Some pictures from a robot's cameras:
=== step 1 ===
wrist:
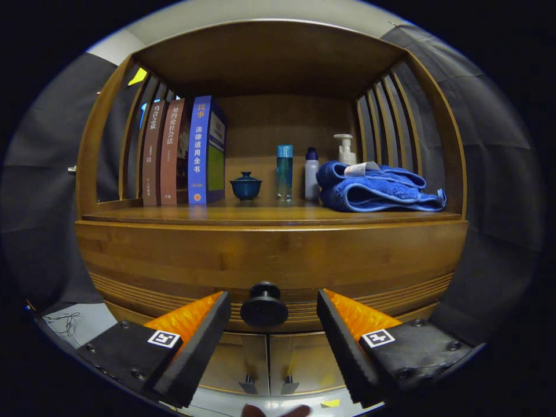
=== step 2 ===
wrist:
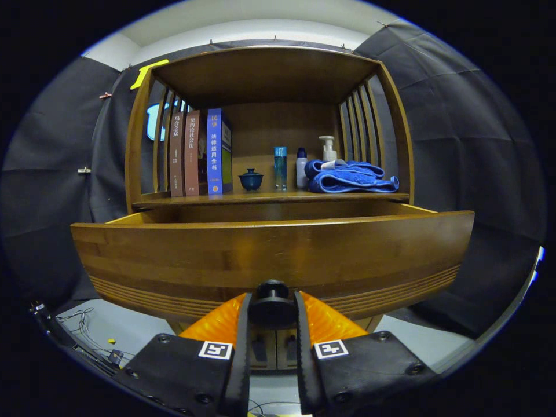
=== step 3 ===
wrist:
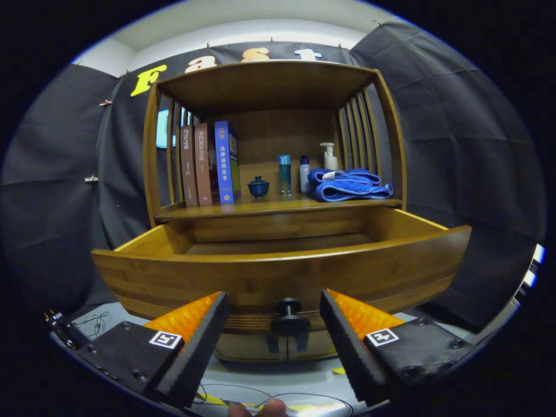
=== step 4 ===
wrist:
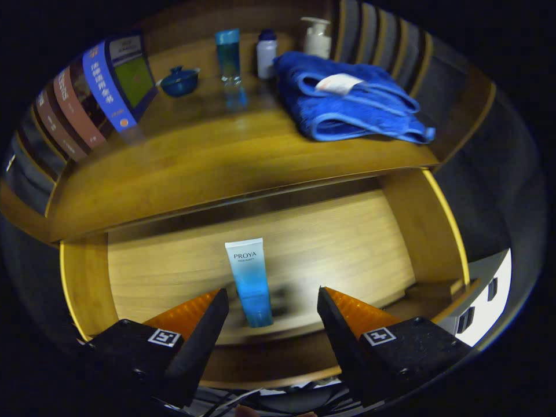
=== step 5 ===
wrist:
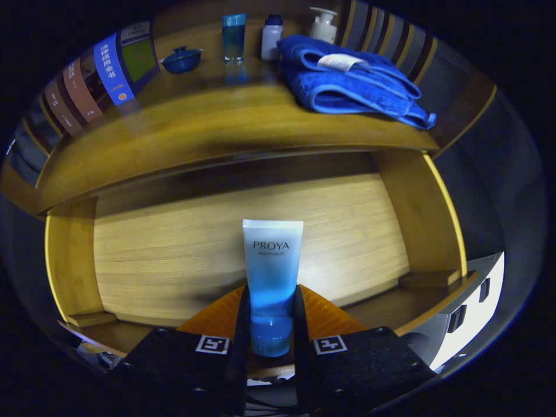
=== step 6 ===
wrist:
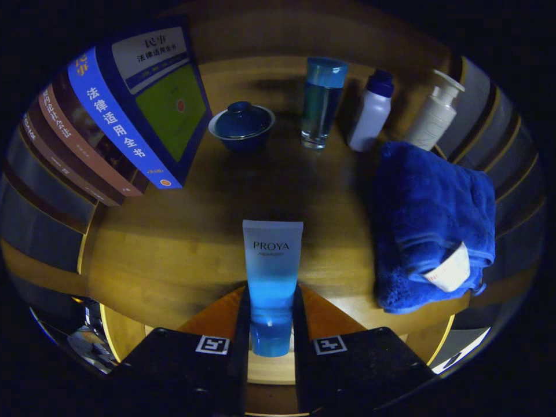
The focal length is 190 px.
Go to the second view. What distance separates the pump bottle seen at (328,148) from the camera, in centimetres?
The camera is 53.2 centimeters from the pump bottle seen at (328,148).

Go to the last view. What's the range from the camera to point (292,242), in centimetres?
It's about 11.4 centimeters away.

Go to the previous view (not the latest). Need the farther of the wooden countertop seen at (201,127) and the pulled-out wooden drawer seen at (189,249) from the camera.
My answer is the pulled-out wooden drawer.

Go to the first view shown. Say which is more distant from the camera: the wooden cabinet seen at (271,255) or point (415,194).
Probably point (415,194).

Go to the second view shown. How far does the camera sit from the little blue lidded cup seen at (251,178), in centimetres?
Maybe 51.1 centimeters.

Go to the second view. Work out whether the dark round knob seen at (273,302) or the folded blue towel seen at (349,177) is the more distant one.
I'd go with the folded blue towel.

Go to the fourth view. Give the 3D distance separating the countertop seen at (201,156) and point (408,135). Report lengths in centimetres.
Looks like 24.3 centimeters.

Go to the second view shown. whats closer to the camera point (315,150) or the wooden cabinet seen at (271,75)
The closer one is the wooden cabinet seen at (271,75).

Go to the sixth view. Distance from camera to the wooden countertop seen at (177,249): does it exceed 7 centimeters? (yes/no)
Yes

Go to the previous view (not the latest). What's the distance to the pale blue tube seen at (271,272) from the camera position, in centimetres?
I'd say 12.0 centimeters.

